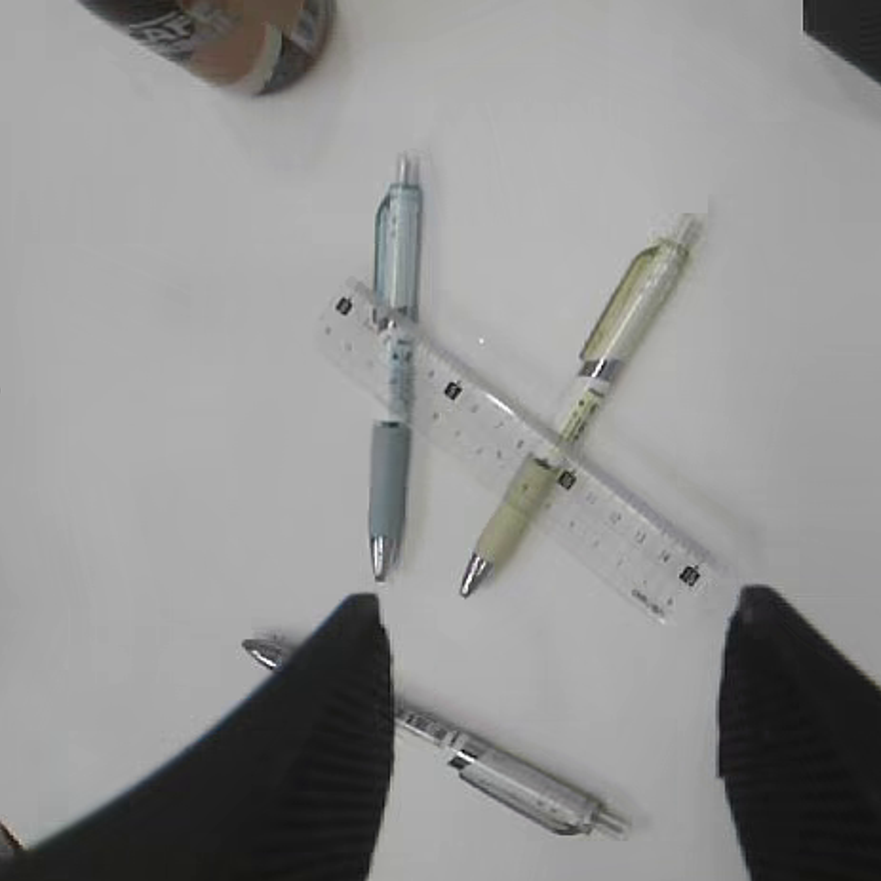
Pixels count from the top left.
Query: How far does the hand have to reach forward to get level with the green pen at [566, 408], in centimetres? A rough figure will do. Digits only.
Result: 19
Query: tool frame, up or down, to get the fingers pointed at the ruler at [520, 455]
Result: down
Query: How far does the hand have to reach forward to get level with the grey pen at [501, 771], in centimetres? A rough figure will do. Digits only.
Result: 14
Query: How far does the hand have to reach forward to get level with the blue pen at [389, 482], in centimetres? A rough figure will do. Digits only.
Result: 19
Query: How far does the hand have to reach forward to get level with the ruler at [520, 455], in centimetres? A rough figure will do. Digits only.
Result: 19
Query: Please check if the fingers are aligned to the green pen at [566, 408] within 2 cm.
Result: Nope
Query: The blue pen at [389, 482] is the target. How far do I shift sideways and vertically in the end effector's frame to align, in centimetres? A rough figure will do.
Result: left by 5 and down by 8
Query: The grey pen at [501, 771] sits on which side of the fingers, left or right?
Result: left
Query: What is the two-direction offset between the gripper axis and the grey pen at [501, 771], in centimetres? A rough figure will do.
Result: left by 1 and down by 17
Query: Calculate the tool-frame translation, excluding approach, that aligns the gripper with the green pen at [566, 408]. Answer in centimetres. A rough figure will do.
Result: right by 1 and down by 5
